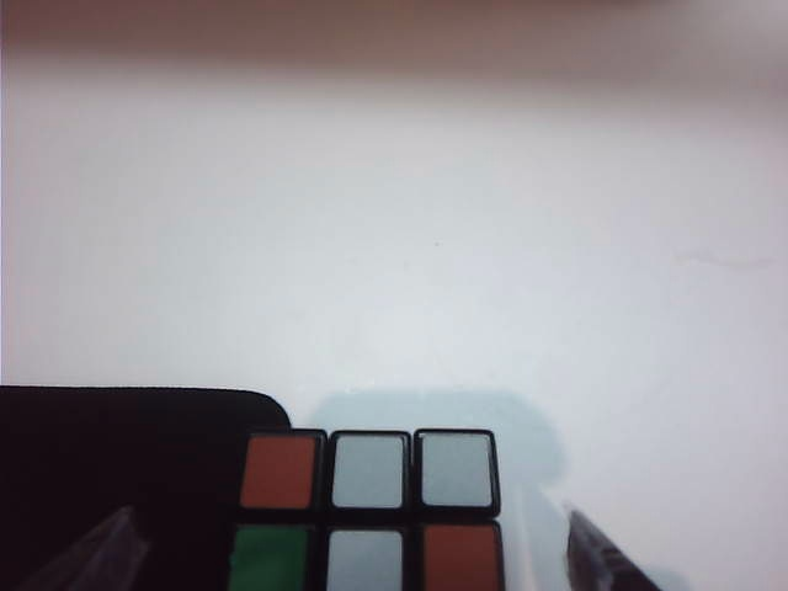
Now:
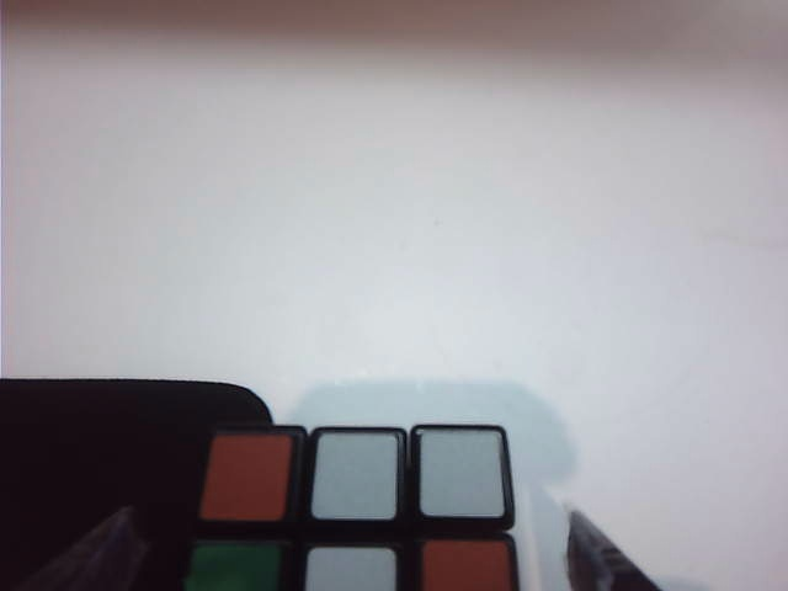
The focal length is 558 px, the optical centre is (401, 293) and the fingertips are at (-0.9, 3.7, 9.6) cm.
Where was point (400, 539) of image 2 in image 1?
[405, 524]
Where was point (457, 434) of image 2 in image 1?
[453, 436]
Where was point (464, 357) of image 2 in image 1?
[461, 367]
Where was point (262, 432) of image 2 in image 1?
[290, 434]
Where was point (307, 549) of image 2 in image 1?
[329, 532]
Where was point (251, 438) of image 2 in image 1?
[281, 440]
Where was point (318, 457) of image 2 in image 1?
[337, 456]
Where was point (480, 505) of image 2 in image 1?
[472, 496]
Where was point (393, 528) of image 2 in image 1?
[399, 514]
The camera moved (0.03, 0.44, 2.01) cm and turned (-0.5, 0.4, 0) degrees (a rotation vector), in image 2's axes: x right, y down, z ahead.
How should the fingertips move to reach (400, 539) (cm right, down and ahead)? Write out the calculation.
In image 1: (405, 524)
Lens distortion: small
Without the rotation = (405, 524) rotated by (0.5, -0.4, 0) degrees = (401, 518)
Disparity in y = 518 − 539 = -21 px
Pixels from centre = 518 − 293 = 225 px
Depth = (focal length × move down − pixels from centre × move ahead) ÷ disparity = (558 × 0.44 − 225 × 2.01) ÷ (-21) = (245.52 − 452.25) ÷ (-21) = -206.73 ÷ (-21) = 9.8 cm
Right of the camera = (x − centre x) × depth ÷ focal length = (400 − 401) × 9.8 ÷ 558 = 0.0 cm
Down from the camera = (y − centre y) × depth ÷ focal length = (539 − 293) × 9.8 ÷ 558 = 4.3 cm
From the fingertips = (right, down, depth) − fingertips = (0.0, 4.3, 9.8) − (-0.9, 3.7, 9.6) = (0.9, 0.6, 0.2) cm
Would closing now pinch that exact spot? yes
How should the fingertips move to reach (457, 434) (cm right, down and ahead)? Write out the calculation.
In image 1: (453, 436)
Lens distortion: small
Without the rotation = (453, 436) rotated by (0.5, -0.4, 0) degrees = (449, 431)
Disparity in x = 449 − 457 = -8 px, too small to triangulate
Depth ≈ 11.1 cm
Right of the camera = (x − centre x) × depth ÷ focal length = (457 − 401) × 11.1 ÷ 558 = 1.1 cm
Down from the camera = (y − centre y) × depth ÷ focal length = (434 − 293) × 11.1 ÷ 558 = 2.8 cm
From the fingertips = (right, down, depth) − fingertips = (1.1, 2.8, 11.1) − (-0.9, 3.7, 9.6) = (2.0, -0.9, 1.5) cm
Would closing now pinch that exact spot? no
